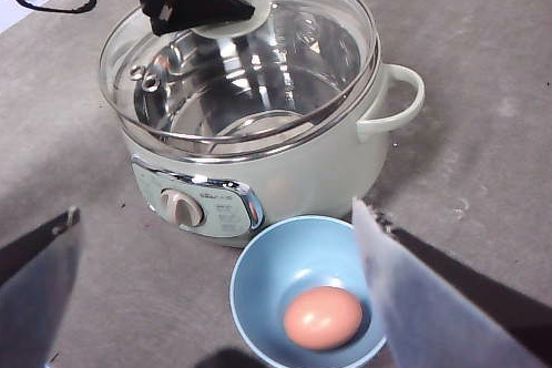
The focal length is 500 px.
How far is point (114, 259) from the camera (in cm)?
48.2
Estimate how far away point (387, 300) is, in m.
0.11
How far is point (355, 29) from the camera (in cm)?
42.8
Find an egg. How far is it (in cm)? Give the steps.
Location: (322, 318)
Edges: (284, 318), (361, 318)
Apparent size = 361 - 284 = 77 px
True size ≈ 5.6 cm
Distance = focal length × true size / apparent size = 500 × 5.6 / 77 = 36.4 cm
